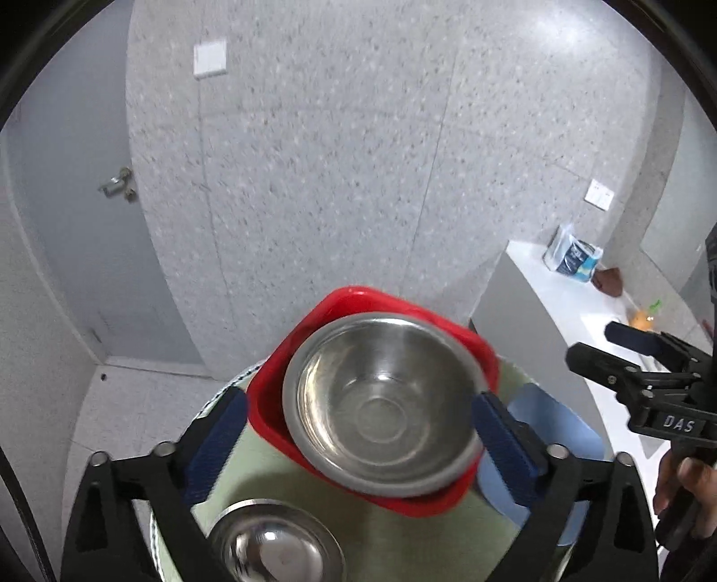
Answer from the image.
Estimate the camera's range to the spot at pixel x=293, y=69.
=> 29.6 centimeters
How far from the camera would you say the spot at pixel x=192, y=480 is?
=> 5.5 centimeters
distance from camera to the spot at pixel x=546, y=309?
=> 58.5 centimeters
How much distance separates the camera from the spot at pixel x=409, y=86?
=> 33.9 centimeters
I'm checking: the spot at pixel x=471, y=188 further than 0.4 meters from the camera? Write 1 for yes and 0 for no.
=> 1
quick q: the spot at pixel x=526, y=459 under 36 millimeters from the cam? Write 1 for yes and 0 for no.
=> 0
